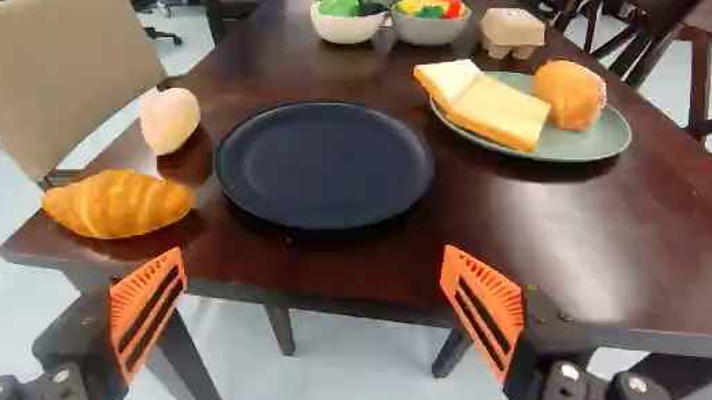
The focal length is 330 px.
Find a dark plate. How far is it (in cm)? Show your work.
Location: (325, 162)
Endpoints: (213, 169), (433, 169)
Size in the image = 433 - 213 = 220 px
True size ≈ 24.4 cm
Distance from the camera = focal length * true size / size in the image = 330 * 24.4 / 220 = 36.6 cm
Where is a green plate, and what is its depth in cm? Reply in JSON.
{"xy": [597, 136], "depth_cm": 42.4}
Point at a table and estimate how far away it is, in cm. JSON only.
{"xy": [631, 257], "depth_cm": 29.0}
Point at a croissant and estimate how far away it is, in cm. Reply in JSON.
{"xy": [117, 206], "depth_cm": 29.6}
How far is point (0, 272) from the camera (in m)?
1.18
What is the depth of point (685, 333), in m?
0.24
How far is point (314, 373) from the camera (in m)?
0.89
